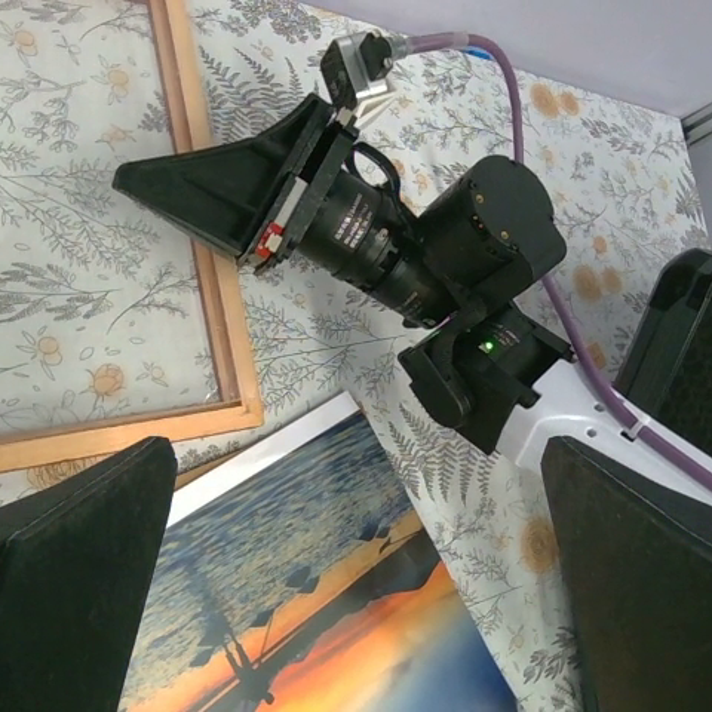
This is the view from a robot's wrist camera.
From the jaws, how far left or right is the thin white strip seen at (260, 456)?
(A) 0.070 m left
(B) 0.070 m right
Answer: (A)
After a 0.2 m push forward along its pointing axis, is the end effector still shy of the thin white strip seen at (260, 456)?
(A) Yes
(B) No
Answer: (B)
